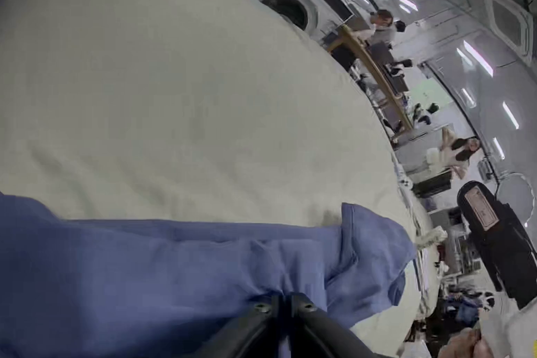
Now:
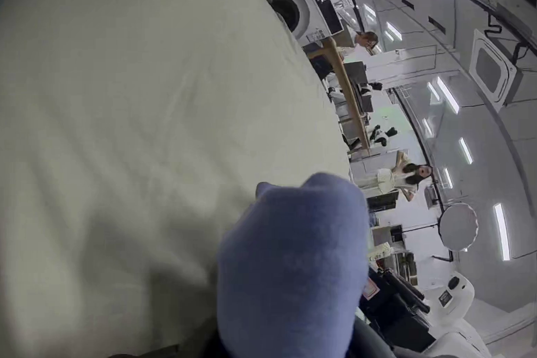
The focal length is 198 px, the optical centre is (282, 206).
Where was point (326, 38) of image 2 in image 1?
[340, 26]
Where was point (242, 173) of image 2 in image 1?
[255, 177]
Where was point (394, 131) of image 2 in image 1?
[435, 107]
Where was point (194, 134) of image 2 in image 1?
[204, 152]
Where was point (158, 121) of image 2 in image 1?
[170, 149]
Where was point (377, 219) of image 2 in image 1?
[434, 202]
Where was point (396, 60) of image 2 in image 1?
[418, 32]
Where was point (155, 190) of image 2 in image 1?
[174, 202]
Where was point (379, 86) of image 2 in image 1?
[410, 63]
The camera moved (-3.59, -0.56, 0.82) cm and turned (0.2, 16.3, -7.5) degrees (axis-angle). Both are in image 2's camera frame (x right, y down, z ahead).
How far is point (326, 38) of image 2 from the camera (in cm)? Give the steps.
Match in image 1: (340, 26)
Lens distortion: too large to triangulate
Depth by eye ≈ 95.1 cm
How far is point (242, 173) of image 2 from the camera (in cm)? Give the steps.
Match in image 1: (255, 177)
Lens distortion: small
Without the rotation = (255, 177) rotated by (-0.2, -16.3, 7.5) degrees = (198, 168)
Disparity in x = 198 - 242 = -44 px
Pixels from centre = 198 - 282 = -84 px
Depth = (focal length * move right - pixels from centre * move ahead) / disparity = (198 * (-3.59) - (-84) * 0.82) / (-44) = (-710.82 - (-68.88)) / (-44) = -641.94 / (-44) = 14.6 cm
